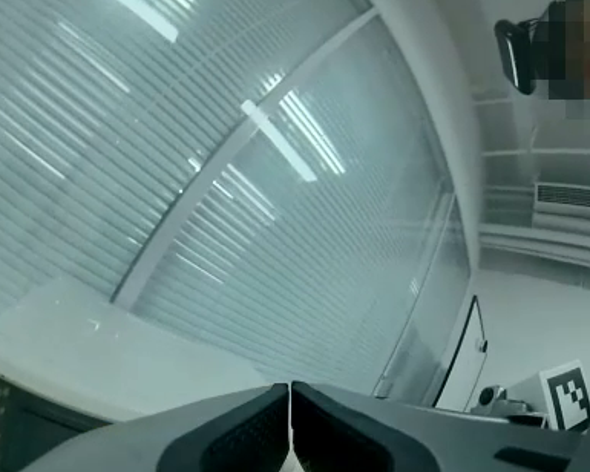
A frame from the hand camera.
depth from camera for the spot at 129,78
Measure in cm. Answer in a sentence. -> The spot at 129,78 appears at a camera distance of 32.6 centimeters.
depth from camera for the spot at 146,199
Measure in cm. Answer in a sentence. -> The spot at 146,199 appears at a camera distance of 36.7 centimeters.
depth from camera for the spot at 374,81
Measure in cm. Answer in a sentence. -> The spot at 374,81 appears at a camera distance of 78.9 centimeters.
